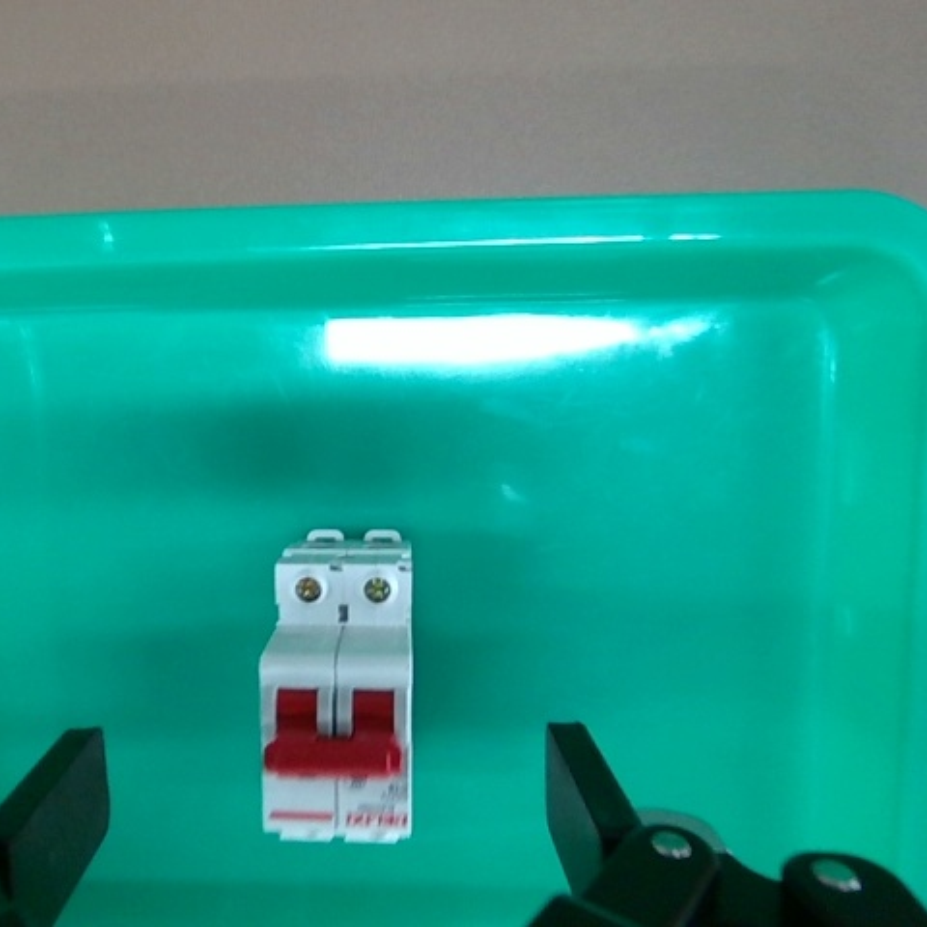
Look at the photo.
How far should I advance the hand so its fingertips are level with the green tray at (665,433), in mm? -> about 68 mm
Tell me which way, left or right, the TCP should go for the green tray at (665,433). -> right
